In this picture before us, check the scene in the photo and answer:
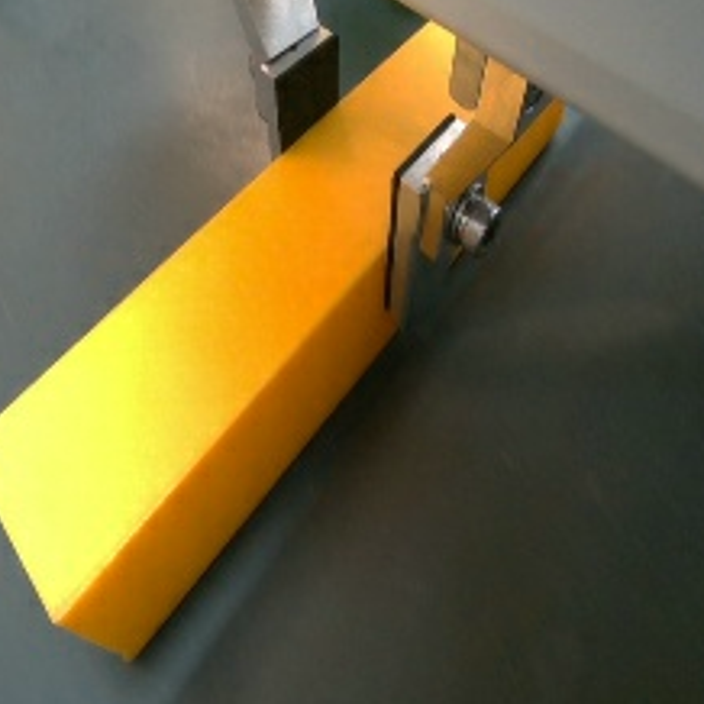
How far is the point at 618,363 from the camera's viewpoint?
15.9cm

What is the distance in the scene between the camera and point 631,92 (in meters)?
0.055

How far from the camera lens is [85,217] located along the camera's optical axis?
17.3 cm

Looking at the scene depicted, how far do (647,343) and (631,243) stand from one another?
1.24 inches

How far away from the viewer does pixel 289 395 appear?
112 mm

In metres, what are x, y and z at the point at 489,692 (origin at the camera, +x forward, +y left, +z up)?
(0.120, -0.032, -0.060)

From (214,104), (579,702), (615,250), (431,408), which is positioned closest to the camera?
(579,702)

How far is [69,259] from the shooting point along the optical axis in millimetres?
166

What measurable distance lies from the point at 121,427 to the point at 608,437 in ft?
0.427

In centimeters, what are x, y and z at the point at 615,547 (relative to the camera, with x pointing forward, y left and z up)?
(13.5, -6.9, -3.9)

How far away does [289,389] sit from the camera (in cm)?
11.0

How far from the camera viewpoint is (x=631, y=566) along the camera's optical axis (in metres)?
0.133

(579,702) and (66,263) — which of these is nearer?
(579,702)

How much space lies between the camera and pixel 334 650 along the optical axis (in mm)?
122

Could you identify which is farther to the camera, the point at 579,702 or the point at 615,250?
the point at 615,250

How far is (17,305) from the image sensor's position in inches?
6.20

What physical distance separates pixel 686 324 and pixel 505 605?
96mm

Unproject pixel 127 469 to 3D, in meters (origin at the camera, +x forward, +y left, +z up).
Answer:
(0.096, 0.044, -0.017)

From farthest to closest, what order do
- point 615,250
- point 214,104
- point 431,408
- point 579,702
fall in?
point 214,104 → point 615,250 → point 431,408 → point 579,702

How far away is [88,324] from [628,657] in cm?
16.6

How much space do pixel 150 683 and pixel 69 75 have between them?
0.184 metres

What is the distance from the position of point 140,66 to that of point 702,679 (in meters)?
0.244

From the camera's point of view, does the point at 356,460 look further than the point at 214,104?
No
